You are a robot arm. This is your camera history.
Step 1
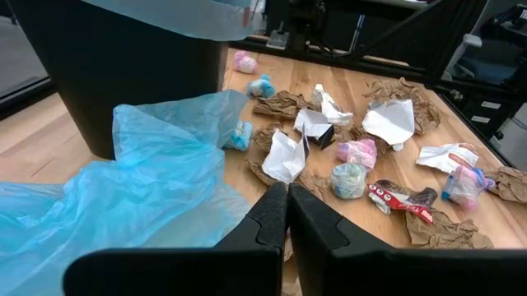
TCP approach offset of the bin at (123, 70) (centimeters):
14.0
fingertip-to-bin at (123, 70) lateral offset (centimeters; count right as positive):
-13.2
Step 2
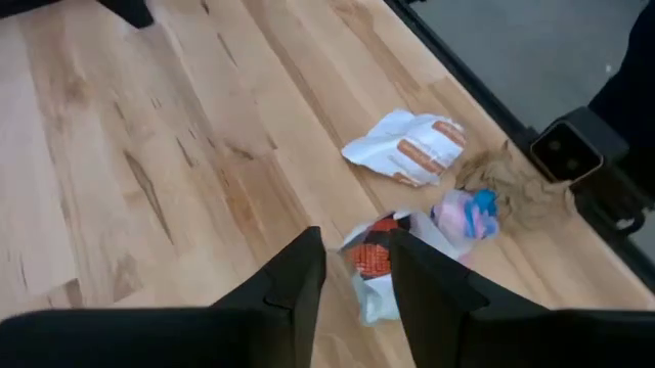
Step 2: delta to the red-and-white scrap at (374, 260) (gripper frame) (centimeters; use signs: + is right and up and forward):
[+1.8, -6.1, +8.7]
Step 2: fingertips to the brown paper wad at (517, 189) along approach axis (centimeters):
12.8
